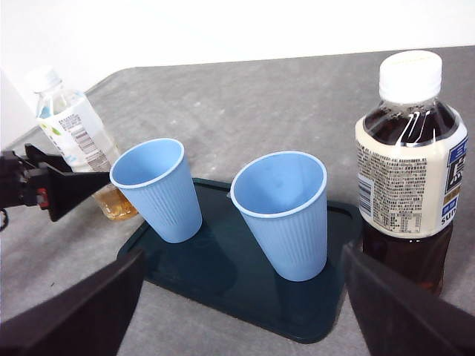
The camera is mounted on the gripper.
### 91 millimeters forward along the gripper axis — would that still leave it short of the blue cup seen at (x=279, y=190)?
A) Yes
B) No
A

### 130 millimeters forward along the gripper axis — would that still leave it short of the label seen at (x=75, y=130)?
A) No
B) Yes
B

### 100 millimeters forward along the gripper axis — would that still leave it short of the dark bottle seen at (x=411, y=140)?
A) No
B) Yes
A

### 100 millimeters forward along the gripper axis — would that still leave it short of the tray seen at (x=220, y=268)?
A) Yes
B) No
A

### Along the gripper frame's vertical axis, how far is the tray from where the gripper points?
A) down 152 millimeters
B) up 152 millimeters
A

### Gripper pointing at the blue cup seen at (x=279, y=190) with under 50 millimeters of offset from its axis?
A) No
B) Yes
A

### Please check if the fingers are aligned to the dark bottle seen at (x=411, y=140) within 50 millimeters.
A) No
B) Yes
A

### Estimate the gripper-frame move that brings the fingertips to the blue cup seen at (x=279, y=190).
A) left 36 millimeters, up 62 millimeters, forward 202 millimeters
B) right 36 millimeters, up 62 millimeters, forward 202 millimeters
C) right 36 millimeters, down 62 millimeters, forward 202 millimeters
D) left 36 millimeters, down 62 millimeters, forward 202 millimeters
C

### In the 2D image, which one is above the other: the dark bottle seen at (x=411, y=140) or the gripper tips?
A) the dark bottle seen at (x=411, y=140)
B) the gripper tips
A

